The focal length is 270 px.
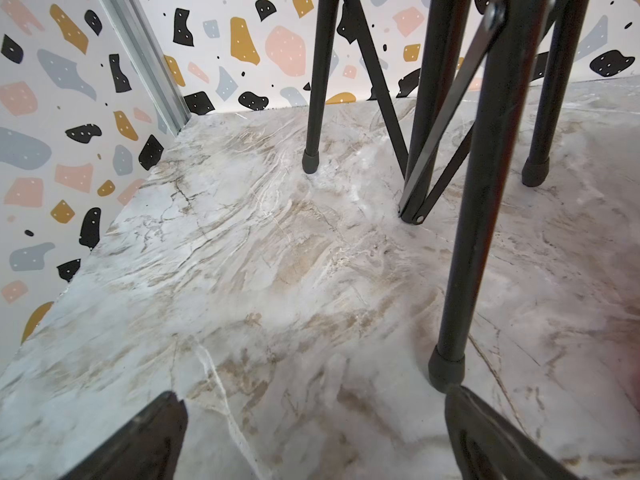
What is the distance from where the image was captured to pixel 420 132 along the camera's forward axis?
17.6 cm

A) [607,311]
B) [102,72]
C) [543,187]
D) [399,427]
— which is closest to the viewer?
[399,427]

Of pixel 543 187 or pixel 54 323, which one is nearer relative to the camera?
pixel 54 323

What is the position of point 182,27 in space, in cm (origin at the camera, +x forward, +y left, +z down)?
(38.4, 19.3, -27.8)

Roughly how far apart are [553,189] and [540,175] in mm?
22

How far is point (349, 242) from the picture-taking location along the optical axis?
0.233 metres

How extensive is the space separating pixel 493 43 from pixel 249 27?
396 millimetres

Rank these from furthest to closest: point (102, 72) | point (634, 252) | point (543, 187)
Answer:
1. point (102, 72)
2. point (543, 187)
3. point (634, 252)

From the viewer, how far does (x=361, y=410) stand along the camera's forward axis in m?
0.153

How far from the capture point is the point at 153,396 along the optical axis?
17.0 centimetres

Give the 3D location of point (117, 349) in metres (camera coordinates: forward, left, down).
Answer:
(0.194, 0.150, 0.076)

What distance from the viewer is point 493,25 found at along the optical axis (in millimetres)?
80

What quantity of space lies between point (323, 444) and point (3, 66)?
40.5 cm

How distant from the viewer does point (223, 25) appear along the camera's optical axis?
0.378m

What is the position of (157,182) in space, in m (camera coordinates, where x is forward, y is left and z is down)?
(0.326, 0.198, -0.065)

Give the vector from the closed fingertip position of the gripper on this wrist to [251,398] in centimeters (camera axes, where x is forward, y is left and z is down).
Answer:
(7.0, 4.1, 3.9)

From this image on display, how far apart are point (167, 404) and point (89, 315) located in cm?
19.5

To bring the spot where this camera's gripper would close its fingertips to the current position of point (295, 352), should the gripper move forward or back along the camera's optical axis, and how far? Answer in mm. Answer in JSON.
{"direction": "forward", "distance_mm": 85}

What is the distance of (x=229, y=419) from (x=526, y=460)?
5.94 inches

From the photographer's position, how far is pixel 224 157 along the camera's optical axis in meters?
0.343

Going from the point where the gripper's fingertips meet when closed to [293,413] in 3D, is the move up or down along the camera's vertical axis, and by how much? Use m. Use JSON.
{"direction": "down", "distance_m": 0.043}

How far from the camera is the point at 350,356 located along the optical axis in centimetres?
17.3

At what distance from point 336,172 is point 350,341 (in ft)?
0.579

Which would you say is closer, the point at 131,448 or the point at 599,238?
the point at 131,448

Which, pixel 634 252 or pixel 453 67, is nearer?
pixel 453 67

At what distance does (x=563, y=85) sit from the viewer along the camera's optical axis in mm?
182

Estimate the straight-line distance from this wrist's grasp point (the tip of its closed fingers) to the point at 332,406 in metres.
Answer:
0.074
